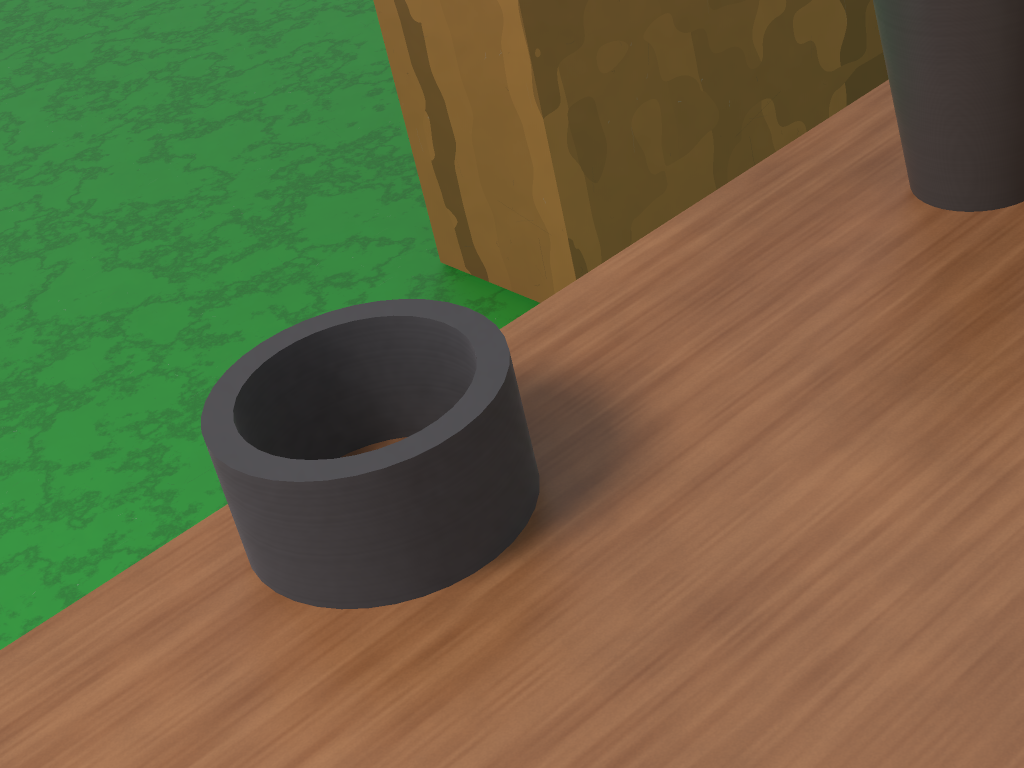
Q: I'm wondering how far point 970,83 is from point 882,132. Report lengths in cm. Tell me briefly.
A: Approximately 10.0 cm.
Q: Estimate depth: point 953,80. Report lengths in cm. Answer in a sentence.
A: The camera is 58.6 cm from point 953,80.
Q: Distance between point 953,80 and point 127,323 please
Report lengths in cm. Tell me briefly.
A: About 176.3 cm, straight-line.
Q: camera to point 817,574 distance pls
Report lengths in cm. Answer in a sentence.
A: That's 47.3 cm.
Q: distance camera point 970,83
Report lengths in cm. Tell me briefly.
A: Looks like 58.4 cm.
